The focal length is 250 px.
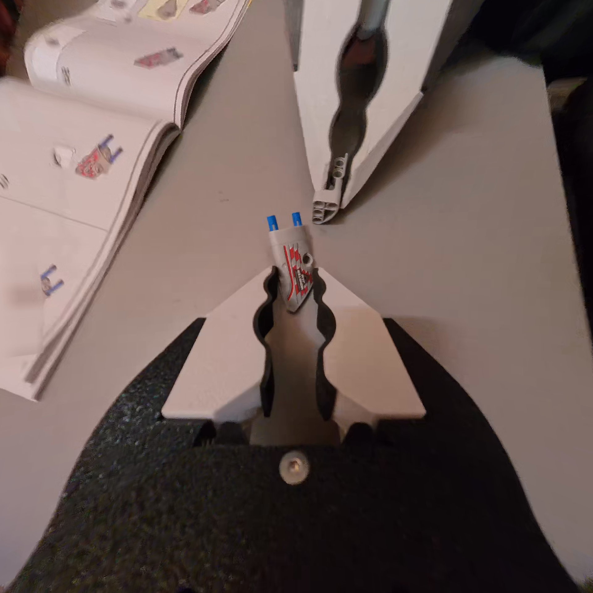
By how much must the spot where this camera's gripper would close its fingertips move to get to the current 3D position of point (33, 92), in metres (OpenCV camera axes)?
(-0.187, -0.130, 0.024)

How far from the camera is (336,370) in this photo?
75 millimetres

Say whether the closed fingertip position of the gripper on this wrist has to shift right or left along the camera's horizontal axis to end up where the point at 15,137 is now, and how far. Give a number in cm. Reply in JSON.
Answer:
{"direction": "left", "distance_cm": 19.3}

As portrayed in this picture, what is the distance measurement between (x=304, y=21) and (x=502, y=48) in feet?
0.61

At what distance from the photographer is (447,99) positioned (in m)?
0.19

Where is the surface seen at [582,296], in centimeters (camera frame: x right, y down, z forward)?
(16.9, 0.0, 14.7)

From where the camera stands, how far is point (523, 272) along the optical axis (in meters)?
0.15

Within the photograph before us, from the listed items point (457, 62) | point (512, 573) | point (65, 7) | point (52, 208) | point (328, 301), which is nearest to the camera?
point (512, 573)

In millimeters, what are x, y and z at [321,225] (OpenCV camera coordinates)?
(16, -47, 164)

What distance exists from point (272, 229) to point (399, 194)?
0.309 ft

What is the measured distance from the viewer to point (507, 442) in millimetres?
129

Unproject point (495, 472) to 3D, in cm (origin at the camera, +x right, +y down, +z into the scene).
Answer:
(4.2, 3.7, 5.3)

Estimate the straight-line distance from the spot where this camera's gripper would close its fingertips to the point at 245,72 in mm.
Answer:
175

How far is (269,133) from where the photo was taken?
18.3cm

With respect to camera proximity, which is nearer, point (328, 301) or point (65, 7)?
point (328, 301)

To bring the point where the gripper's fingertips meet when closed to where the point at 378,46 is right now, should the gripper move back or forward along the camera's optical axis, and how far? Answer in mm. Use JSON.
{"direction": "back", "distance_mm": 28}

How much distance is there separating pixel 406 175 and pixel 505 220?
0.07 meters

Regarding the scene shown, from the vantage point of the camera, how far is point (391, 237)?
16.0cm

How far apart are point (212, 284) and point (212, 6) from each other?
0.25m

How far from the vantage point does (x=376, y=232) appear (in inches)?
6.36

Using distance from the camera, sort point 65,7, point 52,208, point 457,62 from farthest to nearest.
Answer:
1. point 65,7
2. point 457,62
3. point 52,208

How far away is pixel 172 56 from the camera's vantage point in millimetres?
188

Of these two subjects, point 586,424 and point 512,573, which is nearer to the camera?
point 512,573

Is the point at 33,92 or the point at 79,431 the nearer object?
the point at 79,431

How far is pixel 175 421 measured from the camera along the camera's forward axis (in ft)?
0.20

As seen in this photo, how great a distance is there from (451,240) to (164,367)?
172mm

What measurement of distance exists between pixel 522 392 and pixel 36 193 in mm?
324
